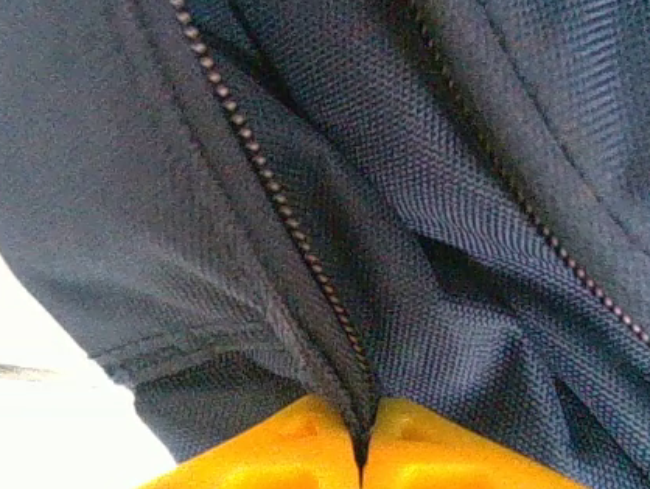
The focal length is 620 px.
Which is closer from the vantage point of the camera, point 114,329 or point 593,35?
point 593,35

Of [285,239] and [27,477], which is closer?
[285,239]

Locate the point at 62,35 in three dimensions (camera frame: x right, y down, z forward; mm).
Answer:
(-40, -32, 93)

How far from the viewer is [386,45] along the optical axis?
0.093 meters

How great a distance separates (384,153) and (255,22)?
0.030m

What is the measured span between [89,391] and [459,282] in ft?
0.282

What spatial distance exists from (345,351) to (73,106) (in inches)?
2.24

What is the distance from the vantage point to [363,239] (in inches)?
3.99

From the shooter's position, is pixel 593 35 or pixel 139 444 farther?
pixel 139 444

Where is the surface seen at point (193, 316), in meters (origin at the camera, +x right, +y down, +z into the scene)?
(-0.022, 0.012, 0.106)

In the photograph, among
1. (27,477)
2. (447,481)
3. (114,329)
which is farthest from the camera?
(27,477)

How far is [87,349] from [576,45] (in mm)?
102

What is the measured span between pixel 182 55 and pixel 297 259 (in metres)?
0.034

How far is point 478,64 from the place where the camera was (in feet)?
0.302

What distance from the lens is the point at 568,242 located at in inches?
3.91

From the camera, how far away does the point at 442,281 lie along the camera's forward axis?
10.3cm

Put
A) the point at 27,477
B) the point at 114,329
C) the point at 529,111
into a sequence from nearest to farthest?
the point at 529,111 < the point at 114,329 < the point at 27,477

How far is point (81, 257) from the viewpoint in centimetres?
10.7

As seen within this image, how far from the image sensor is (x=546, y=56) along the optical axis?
0.302 feet

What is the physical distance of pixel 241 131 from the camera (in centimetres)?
9.3

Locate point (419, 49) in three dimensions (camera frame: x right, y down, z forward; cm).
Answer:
(1.5, -3.1, 9.4)

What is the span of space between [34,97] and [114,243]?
0.027 m

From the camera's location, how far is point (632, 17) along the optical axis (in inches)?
3.63
